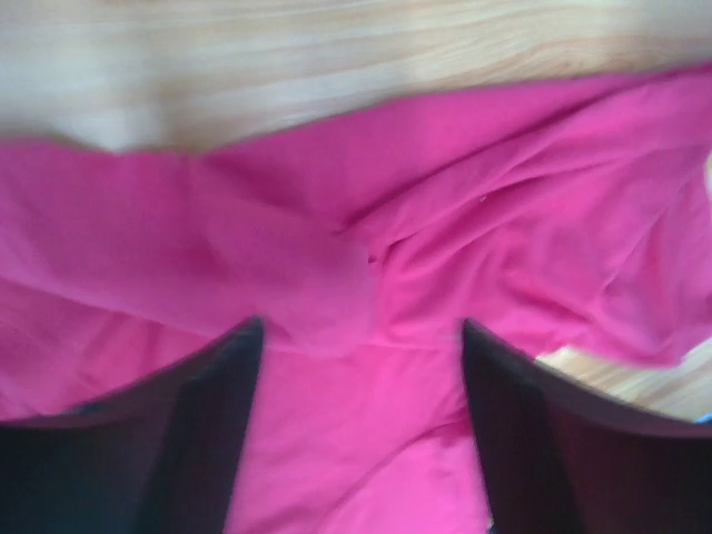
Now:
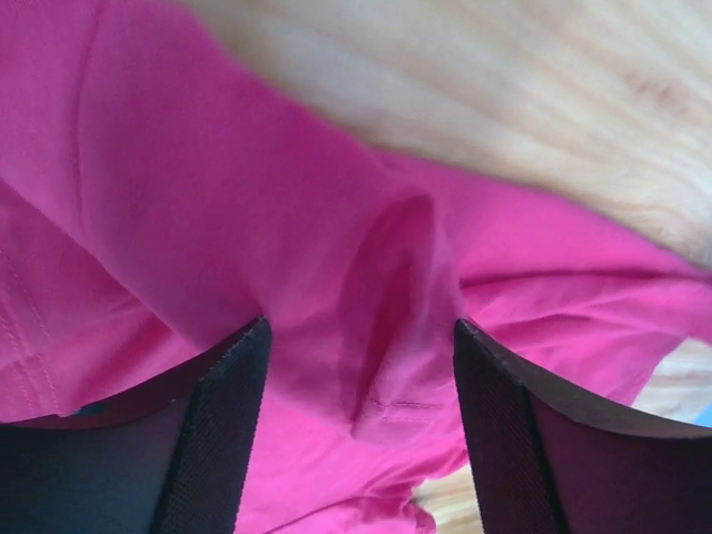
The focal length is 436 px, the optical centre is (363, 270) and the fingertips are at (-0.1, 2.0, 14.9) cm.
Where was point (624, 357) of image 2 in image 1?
[633, 194]
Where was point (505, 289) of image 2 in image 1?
[414, 194]
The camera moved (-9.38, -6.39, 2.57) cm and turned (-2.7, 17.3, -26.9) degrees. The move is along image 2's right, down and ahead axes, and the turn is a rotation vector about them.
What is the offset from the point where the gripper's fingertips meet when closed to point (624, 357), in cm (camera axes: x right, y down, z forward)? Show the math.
Match in image 1: (633, 194)
Lens distortion: small
Without the rotation = (633, 194) rotated by (2.7, -17.3, 26.9) degrees = (488, 271)
Disparity in x = 488 - 624 = -136 px
Pixels from centre = 488 - 363 = 125 px
Depth = (focal length · move right - pixels from centre · move ahead) / disparity = (436 · (-9.38) - 125 · 2.57) / (-136) = (-4089.68 - 321.25) / (-136) = -4410.93 / (-136) = 32.4 cm
Right of the camera ≈ 19.7 cm
Down from the camera ≈ 6.6 cm
From the fingertips = (right, down, depth) - fingertips = (19.7, 6.6, 32.4) - (-0.1, 2.0, 14.9) = (19.8, 4.6, 17.5) cm
Between the fingers? no
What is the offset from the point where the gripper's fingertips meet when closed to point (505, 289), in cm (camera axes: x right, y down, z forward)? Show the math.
Match in image 1: (414, 194)
Lens distortion: small
Without the rotation = (414, 194) rotated by (2.7, -17.3, 26.9) degrees = (320, 174)
Disparity in x = 320 - 505 = -185 px
Pixels from centre = 320 - 363 = -43 px
Depth = (focal length · move right - pixels from centre · move ahead) / disparity = (436 · (-9.38) - (-43) · 2.57) / (-185) = (-4089.68 - (-110.51)) / (-185) = -3979.17 / (-185) = 21.5 cm
Right of the camera = (x - centre x) · depth / focal length = (505 - 363) · 21.5 / 436 = 7.0 cm
Down from the camera = (y - centre y) · depth / focal length = (289 - 270) · 21.5 / 436 = 0.9 cm
From the fingertips = (right, down, depth) - fingertips = (7.0, 0.9, 21.5) - (-0.1, 2.0, 14.9) = (7.1, -1.1, 6.6) cm
Between the fingers? no
